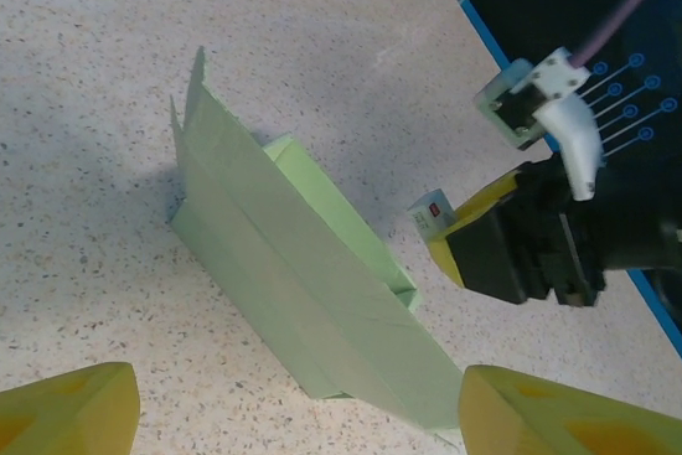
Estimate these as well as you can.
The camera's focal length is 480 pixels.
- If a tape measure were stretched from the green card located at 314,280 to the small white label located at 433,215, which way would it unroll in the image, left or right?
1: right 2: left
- 1
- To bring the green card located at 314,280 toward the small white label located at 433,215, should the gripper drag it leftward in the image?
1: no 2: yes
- 1
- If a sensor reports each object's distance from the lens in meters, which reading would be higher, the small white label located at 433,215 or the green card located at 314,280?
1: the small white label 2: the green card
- 1
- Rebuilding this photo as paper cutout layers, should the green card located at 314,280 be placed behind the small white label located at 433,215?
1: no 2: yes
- 1
